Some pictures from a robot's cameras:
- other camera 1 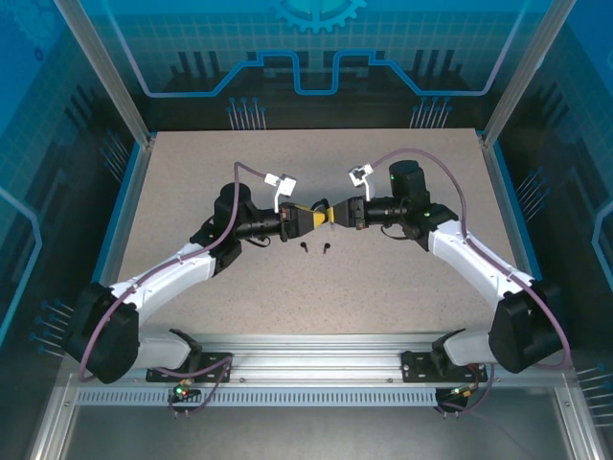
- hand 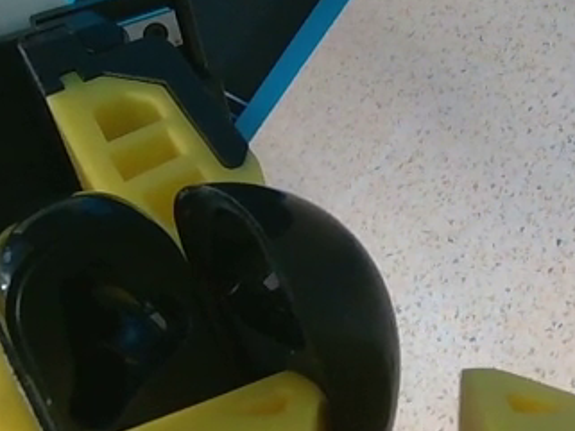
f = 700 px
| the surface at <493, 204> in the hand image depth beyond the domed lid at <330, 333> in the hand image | 34 cm. |
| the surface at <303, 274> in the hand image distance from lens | 8 cm. |
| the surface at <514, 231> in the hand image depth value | 40 cm. |
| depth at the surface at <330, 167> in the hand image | 58 cm. |
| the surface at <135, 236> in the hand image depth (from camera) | 9 cm. |
